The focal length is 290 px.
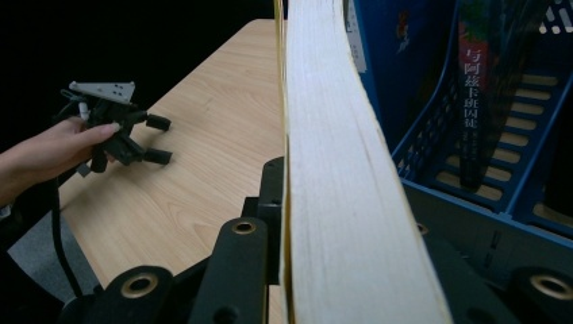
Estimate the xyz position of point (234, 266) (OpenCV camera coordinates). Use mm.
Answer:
(-11, 23, 64)

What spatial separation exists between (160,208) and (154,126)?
0.18 m

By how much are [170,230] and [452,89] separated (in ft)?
1.22

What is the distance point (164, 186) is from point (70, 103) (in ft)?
0.60

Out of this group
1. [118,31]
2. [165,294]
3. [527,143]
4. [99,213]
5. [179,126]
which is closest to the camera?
[165,294]

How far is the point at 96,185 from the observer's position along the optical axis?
0.52 meters

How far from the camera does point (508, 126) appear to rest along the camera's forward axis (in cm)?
30.7

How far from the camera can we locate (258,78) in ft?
1.82

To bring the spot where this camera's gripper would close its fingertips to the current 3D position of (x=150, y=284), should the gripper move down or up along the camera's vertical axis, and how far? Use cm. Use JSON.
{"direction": "down", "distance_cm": 1.8}

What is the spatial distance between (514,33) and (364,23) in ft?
0.39

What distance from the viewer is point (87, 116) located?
433 millimetres

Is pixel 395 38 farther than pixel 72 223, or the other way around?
pixel 72 223

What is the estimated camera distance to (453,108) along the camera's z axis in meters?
0.32

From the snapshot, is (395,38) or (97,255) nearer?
(395,38)

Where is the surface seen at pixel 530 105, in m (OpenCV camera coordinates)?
(0.265, -0.062, 0.314)

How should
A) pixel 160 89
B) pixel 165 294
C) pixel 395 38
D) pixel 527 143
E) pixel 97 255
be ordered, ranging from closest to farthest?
pixel 165 294 → pixel 395 38 → pixel 527 143 → pixel 97 255 → pixel 160 89

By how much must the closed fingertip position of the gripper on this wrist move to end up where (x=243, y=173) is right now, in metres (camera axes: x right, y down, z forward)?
(-0.066, 0.007, 0.299)

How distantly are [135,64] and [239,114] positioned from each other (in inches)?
47.74

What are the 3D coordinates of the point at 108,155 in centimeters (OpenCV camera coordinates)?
(-28.3, -1.1, 46.8)

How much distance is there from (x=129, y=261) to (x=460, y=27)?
43.1cm

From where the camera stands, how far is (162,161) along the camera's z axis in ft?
1.54

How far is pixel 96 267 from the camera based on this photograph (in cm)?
39.7

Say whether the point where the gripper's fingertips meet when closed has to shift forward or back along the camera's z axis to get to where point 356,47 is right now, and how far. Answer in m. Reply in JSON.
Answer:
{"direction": "forward", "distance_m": 0.124}

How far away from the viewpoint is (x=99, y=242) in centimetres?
42.8

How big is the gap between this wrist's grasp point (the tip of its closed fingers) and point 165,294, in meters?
0.07

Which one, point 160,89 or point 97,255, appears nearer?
point 97,255

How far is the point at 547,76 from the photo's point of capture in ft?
1.08
